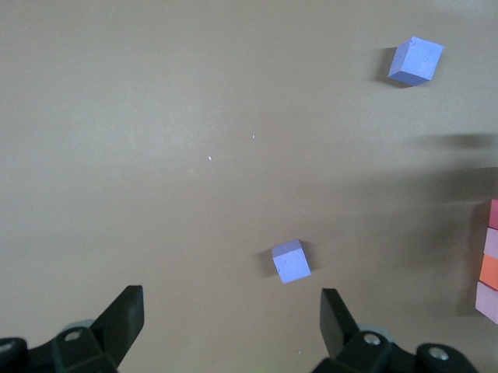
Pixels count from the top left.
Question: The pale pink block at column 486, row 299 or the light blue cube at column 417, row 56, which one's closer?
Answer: Measured from the camera, the closer of the light blue cube at column 417, row 56 and the pale pink block at column 486, row 299 is the light blue cube.

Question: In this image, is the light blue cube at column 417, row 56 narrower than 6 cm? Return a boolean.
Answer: false

